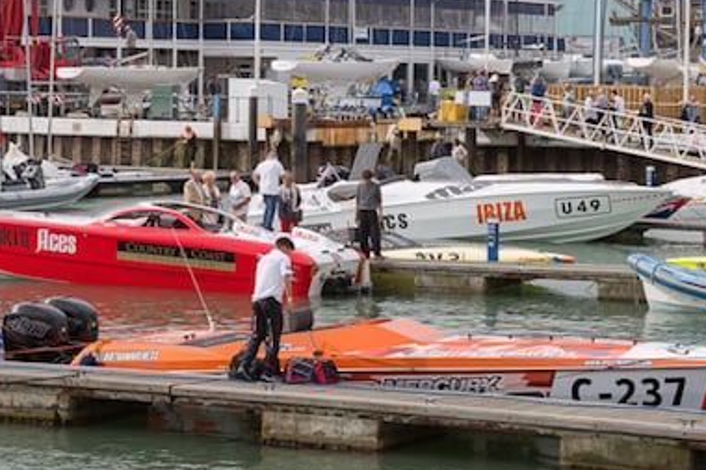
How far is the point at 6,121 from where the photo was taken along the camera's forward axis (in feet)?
202

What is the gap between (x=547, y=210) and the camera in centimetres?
3637

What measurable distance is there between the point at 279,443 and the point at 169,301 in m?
11.1

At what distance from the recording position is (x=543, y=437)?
697 inches

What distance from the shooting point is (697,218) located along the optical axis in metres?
40.9

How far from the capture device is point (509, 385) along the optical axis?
61.1ft

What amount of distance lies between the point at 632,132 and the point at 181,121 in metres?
16.6

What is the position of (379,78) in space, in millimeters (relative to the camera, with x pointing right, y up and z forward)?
(1030, 5964, 71753)

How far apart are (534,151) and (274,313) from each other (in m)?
33.6

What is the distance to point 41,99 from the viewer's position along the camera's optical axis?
64716 mm

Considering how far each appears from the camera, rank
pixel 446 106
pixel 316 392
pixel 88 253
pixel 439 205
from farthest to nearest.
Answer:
pixel 446 106 → pixel 439 205 → pixel 88 253 → pixel 316 392

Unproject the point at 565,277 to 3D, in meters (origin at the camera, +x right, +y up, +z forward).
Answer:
(3.39, -0.68, 29.88)

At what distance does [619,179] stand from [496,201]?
13.7 metres

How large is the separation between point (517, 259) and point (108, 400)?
13.5m

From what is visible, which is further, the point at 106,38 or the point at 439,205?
the point at 106,38

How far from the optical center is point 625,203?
120 feet

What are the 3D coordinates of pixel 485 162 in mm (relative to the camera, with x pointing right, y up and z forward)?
(3700, 2018, 52271)

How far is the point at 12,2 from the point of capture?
66.3 meters

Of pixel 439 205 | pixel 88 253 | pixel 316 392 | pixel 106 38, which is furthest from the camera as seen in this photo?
pixel 106 38

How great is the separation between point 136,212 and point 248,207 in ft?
12.7

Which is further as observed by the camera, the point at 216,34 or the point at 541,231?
the point at 216,34

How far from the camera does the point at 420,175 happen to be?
37160 millimetres

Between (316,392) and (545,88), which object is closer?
(316,392)
